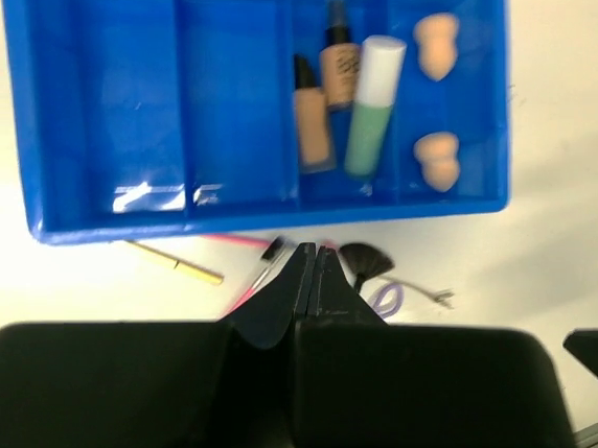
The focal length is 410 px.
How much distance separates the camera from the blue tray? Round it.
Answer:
About 33 centimetres.
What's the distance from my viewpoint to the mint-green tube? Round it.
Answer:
Roughly 33 centimetres.
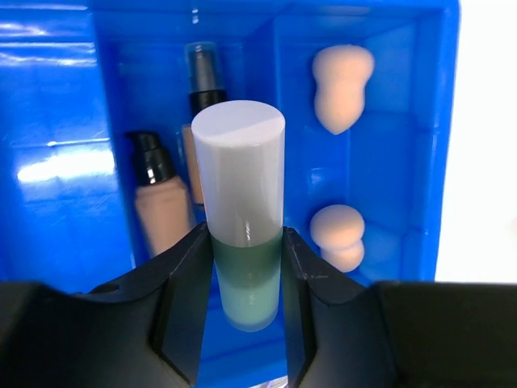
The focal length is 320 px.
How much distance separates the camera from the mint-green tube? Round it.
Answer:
About 10 centimetres.
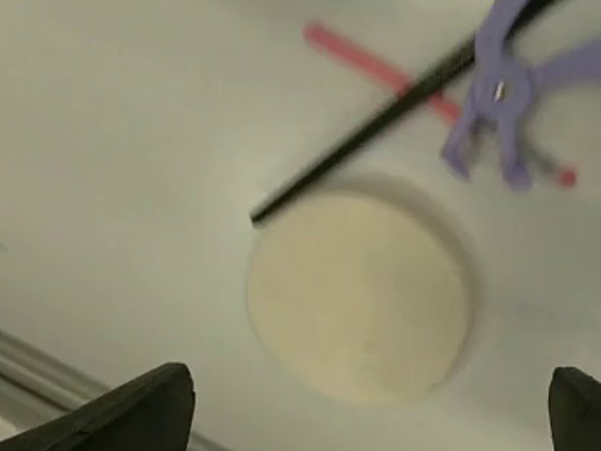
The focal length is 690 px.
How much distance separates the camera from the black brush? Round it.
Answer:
About 24 centimetres.
